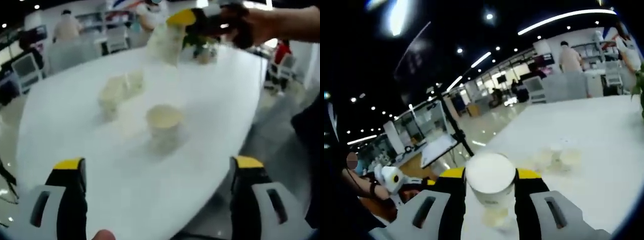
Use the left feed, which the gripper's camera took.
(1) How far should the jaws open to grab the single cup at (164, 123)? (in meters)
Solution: 0.06 m
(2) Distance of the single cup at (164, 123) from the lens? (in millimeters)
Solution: 244 mm
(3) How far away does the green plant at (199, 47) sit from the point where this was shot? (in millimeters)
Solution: 813 mm
